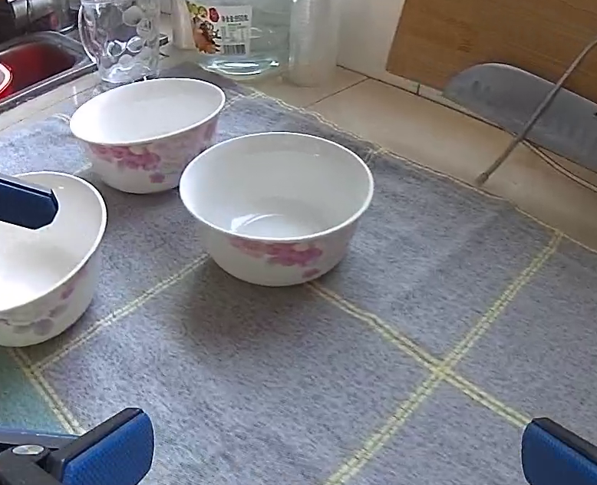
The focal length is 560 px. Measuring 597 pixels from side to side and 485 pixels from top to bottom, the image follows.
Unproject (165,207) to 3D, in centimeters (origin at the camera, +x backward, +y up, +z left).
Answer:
(-38.4, 2.4, 9.1)

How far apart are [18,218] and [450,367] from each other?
221 mm

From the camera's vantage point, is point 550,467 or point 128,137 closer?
point 550,467

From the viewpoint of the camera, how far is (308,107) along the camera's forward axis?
0.52 meters

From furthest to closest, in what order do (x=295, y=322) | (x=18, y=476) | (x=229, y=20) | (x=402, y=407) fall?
(x=229, y=20)
(x=295, y=322)
(x=402, y=407)
(x=18, y=476)

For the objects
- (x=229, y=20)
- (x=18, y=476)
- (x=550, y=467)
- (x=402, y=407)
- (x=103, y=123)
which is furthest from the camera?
(x=229, y=20)

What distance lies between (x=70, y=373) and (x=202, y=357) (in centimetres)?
7.3

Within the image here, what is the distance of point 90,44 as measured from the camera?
1.720 feet

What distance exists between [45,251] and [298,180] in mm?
166

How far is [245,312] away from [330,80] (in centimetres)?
32.5

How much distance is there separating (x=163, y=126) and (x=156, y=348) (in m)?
0.21

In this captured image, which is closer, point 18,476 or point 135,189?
point 18,476

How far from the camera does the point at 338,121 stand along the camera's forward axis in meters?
0.49

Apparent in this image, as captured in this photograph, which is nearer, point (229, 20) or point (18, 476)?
point (18, 476)

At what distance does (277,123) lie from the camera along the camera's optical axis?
47.9cm

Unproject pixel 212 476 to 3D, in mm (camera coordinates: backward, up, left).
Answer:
(-238, -103, 40)

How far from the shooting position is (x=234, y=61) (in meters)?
0.56

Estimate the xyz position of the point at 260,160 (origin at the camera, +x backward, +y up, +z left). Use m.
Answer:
(-0.366, 0.053, 0.025)

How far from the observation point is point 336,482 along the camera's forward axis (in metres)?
0.24

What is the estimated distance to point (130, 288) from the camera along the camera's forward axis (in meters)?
0.33

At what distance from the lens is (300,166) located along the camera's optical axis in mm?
366

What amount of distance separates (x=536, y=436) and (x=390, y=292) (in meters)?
0.22

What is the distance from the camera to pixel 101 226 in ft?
0.94
